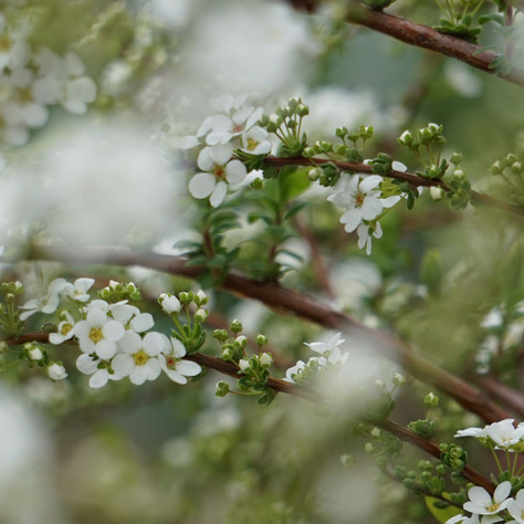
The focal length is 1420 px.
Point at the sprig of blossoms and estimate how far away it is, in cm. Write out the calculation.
Location: (362, 206)
Edges: (355, 176), (371, 250)
Apparent span = √((371 - 355)² + (250 - 176)²) = 76 px
Actual span ≈ 1.2 cm
Distance = focal length · actual span / apparent span = 1420 · 1.2 / 76 = 22.4 cm
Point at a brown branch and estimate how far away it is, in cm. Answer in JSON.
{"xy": [306, 313], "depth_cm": 25.7}
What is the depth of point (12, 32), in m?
0.277
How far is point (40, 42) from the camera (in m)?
0.272
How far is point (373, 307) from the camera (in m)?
0.307
